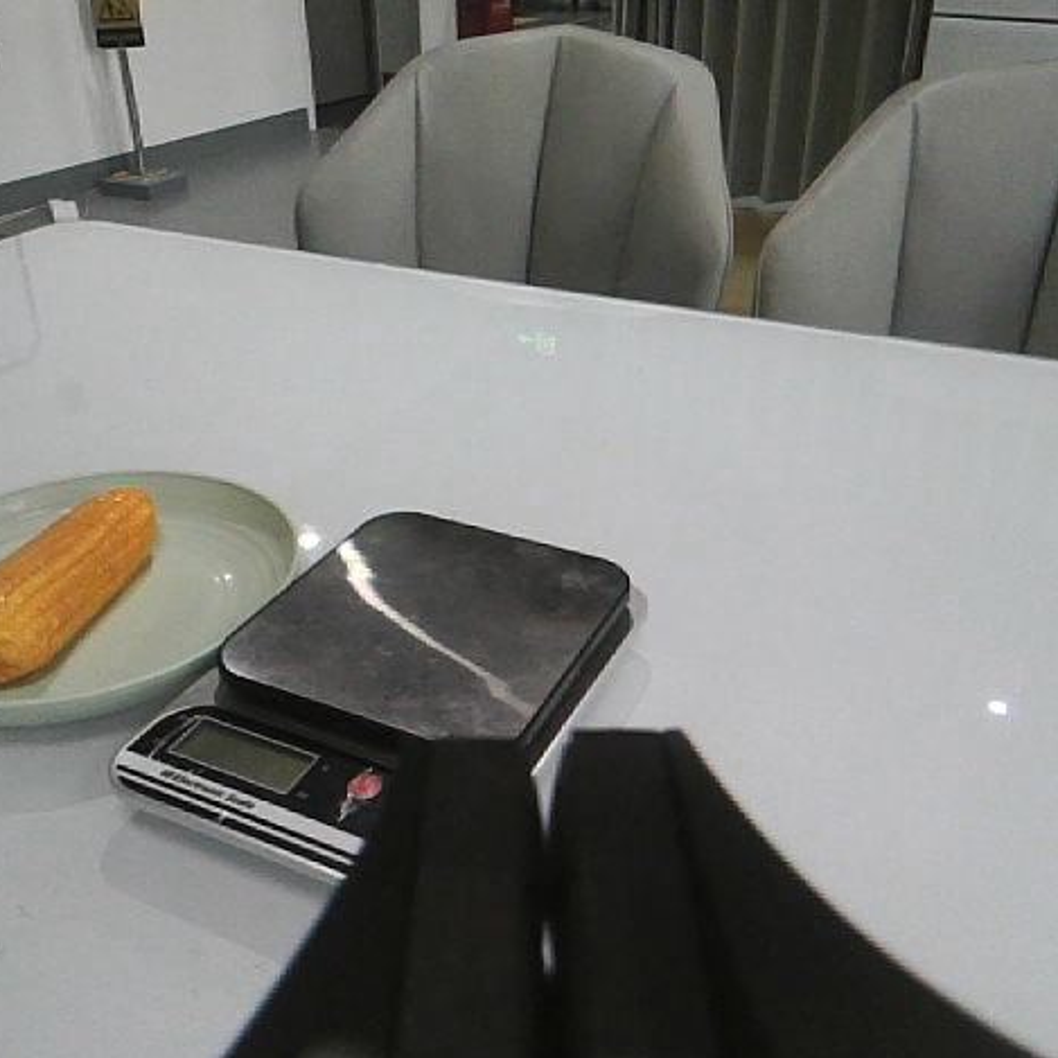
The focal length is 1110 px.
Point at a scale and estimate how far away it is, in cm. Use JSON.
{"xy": [431, 630], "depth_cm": 45.7}
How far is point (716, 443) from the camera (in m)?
0.701
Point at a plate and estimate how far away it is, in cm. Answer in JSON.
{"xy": [222, 558], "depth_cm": 56.1}
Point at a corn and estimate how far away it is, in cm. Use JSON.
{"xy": [41, 596], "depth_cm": 47.7}
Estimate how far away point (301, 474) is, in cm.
66.2
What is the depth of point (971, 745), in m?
0.459
